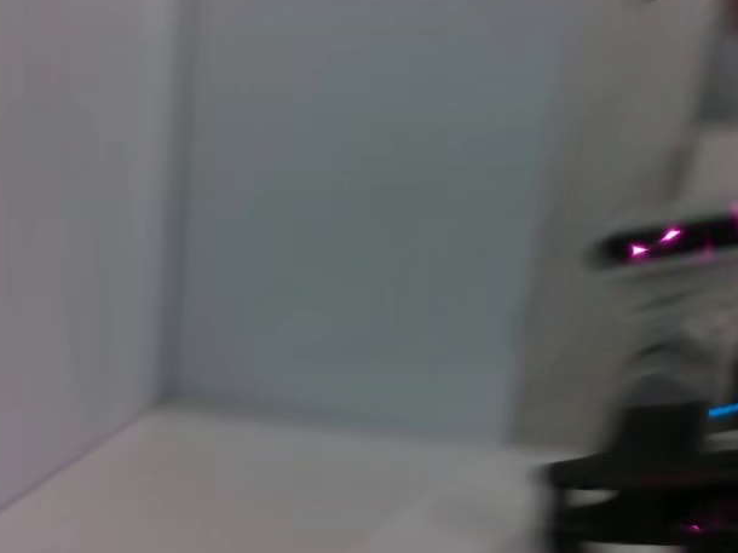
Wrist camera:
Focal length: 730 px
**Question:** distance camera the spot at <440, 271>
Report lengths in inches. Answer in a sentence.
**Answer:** The depth of the spot at <440, 271> is 31.0in.

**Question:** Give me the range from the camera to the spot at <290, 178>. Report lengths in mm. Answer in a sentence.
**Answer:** The z-distance from the camera to the spot at <290, 178> is 800mm.

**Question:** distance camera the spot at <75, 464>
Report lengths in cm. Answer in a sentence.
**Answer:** The spot at <75, 464> is at a depth of 70.0cm.

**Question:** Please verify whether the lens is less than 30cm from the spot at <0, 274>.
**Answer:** No.

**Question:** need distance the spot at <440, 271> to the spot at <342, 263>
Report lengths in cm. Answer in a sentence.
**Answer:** Measured in 3D, the distance from the spot at <440, 271> to the spot at <342, 263> is 10.7cm.

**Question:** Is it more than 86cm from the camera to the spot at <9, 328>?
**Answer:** No.

